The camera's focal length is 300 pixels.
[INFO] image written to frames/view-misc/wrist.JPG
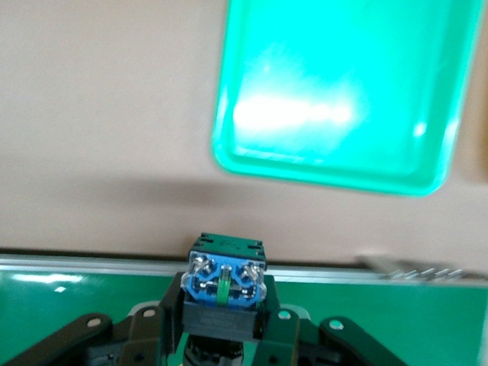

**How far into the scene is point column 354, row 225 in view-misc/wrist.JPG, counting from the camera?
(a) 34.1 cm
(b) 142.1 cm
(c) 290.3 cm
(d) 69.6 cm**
(a)

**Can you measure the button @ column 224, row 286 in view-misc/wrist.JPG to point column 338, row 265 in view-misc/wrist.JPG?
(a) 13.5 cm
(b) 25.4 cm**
(b)

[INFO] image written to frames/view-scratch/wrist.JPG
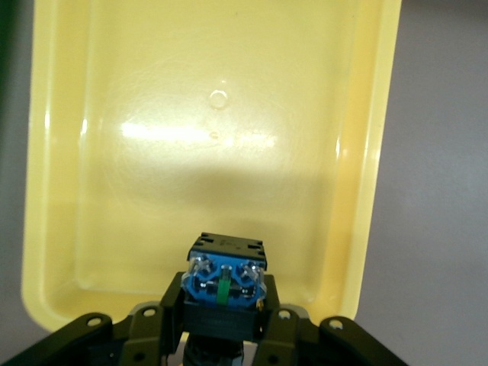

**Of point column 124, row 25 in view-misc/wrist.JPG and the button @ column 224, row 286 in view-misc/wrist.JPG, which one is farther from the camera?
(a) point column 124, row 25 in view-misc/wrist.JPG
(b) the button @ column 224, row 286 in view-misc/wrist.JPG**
(a)

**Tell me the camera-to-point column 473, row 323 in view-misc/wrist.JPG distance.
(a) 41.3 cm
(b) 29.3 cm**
(b)

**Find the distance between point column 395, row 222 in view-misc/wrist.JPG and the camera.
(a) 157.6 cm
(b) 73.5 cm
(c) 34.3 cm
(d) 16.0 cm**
(c)

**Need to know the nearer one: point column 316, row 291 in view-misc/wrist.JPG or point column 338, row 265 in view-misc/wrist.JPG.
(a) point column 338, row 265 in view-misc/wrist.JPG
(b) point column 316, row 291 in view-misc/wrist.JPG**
(b)

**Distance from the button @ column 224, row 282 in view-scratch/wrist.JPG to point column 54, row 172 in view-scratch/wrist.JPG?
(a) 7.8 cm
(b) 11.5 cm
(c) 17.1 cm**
(c)

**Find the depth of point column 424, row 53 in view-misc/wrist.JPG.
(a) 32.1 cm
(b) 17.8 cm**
(a)

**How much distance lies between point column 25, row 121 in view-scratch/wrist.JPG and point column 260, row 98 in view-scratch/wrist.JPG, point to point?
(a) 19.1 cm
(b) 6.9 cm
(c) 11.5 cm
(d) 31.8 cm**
(a)

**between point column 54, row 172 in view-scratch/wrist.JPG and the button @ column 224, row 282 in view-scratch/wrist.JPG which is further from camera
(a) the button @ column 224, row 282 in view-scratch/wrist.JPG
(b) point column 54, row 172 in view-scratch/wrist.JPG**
(b)

